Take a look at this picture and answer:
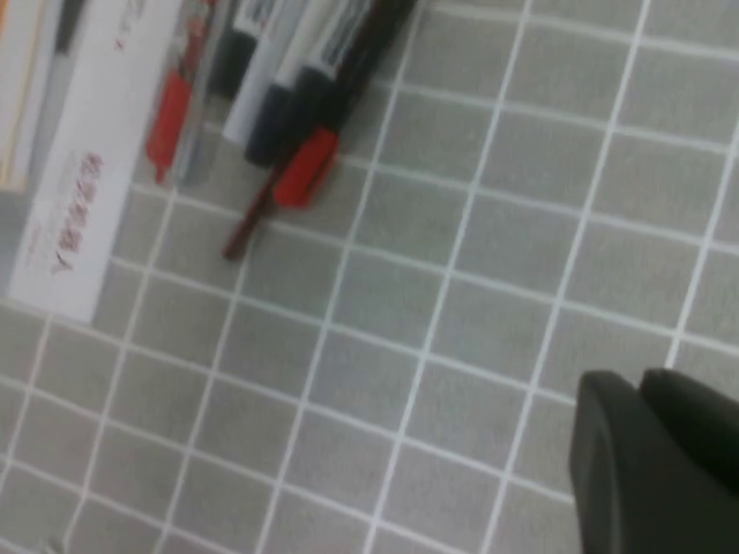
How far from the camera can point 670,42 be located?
291 mm

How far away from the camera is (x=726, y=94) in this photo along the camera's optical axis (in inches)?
11.15

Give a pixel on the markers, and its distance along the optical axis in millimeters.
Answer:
(288,82), 324 millimeters

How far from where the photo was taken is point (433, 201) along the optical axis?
1.027 feet

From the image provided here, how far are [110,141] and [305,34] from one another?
0.394 ft

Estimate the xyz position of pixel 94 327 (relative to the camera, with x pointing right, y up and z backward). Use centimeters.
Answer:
(-13.6, -2.2, -35.9)

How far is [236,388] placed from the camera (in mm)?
335

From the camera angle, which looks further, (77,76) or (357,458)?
(77,76)

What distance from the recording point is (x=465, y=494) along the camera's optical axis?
0.302 metres

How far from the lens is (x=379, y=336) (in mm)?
316

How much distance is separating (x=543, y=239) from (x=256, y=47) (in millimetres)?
162

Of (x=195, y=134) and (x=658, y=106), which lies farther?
(x=195, y=134)

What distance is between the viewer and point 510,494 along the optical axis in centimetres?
29.7

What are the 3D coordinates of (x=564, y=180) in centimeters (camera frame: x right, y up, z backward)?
(8.7, 4.4, -29.8)

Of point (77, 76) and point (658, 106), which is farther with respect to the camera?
point (77, 76)

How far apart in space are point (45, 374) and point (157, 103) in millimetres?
152

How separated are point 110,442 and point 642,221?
271mm

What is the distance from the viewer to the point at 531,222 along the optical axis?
0.301 meters
